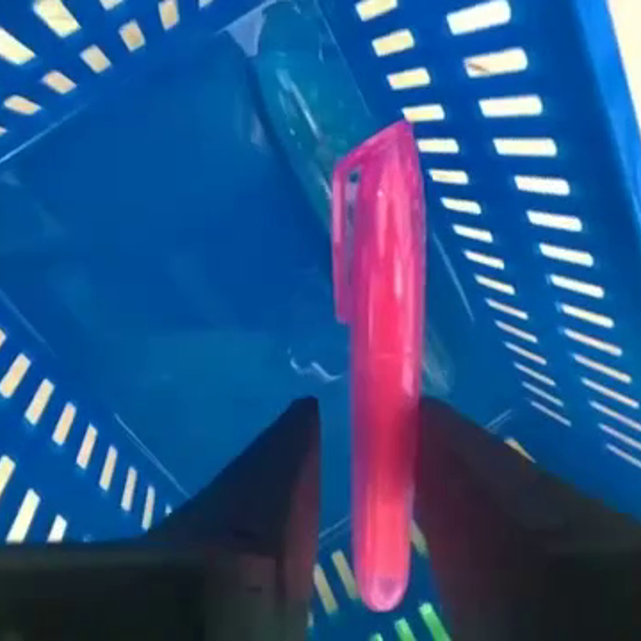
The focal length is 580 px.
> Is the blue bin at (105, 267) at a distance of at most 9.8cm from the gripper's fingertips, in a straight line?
Yes
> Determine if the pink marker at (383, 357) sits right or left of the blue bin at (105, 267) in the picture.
Right
